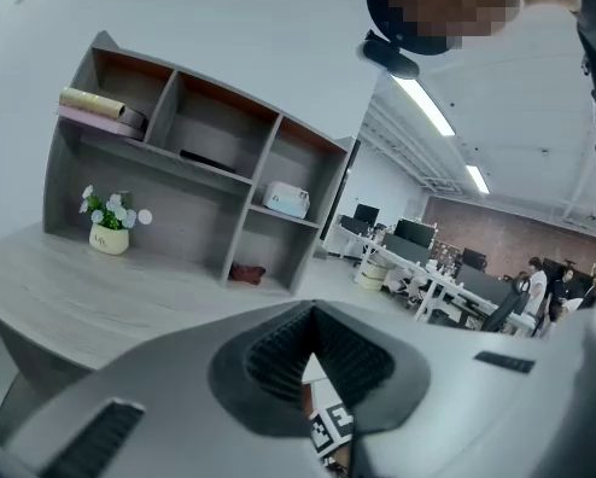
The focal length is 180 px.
Pixel [269, 152] closer than pixel [386, 191]? Write 1 for yes and 0 for no.
1

Does the camera see pixel [241, 280] at a greater distance than pixel [350, 266]? Write 1 for yes and 0 for no.
0

Seen from the camera, which is farther off, pixel [358, 286] or pixel [246, 162]? Tell me briefly.
From the camera's viewpoint, the farther of pixel [358, 286] and pixel [246, 162] is pixel [358, 286].

camera to pixel [256, 289] distance pls
Tell me briefly.
Pixel [256, 289] lies at roughly 616 millimeters from the camera.

how far is it pixel [269, 152] to pixel [386, 191]
Tell me briefly.
The 3D distance between pixel [269, 152] and pixel [386, 191] comes to 4544 millimeters.

Find the distance between pixel [246, 162] and pixel [256, 289]. Tell me briefly.
The segment joining pixel [246, 162] and pixel [256, 289] has a length of 425 millimeters.

